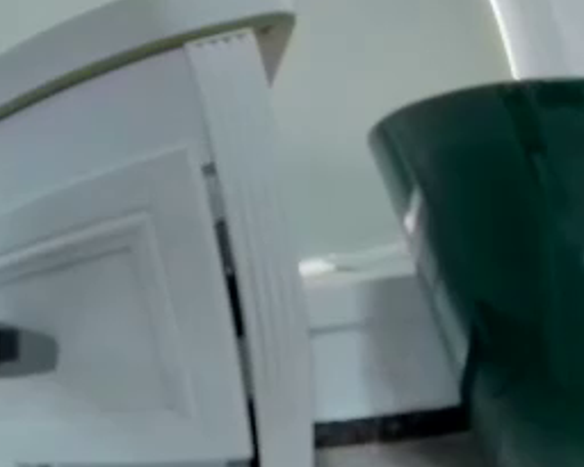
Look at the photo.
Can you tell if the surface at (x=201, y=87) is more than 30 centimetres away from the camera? Nope
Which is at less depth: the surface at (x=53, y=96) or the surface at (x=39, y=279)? The surface at (x=39, y=279)
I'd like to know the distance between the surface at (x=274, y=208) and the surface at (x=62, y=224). 15.0 centimetres
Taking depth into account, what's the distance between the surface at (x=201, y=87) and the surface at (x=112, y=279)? 15.3 centimetres
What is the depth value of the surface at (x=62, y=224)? 18.5 centimetres
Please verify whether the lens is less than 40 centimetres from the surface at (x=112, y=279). Yep
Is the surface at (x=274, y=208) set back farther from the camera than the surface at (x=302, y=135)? Nope
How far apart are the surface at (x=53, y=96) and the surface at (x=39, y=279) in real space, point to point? 15.1 centimetres
